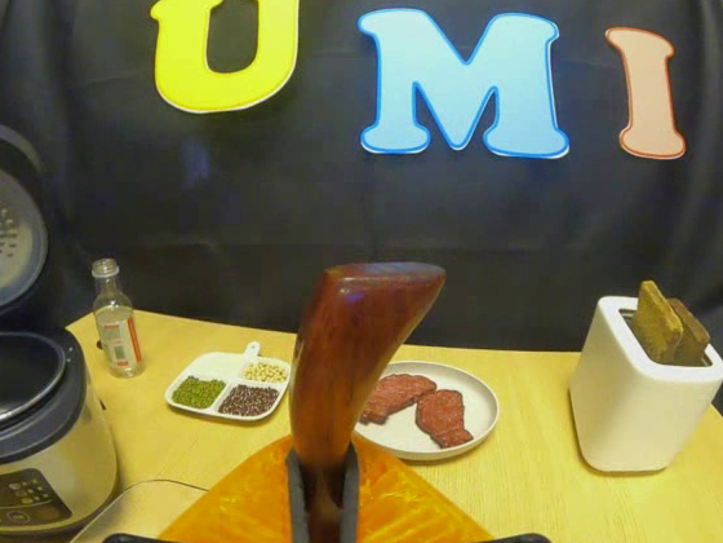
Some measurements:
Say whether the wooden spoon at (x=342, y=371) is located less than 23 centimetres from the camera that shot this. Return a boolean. True
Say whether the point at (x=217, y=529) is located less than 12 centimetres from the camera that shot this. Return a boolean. True
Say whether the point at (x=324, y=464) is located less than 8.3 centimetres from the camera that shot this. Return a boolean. False
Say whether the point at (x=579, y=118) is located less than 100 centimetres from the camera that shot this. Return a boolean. True
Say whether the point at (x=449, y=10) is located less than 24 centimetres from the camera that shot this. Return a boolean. False
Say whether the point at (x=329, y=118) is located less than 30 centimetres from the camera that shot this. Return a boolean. False
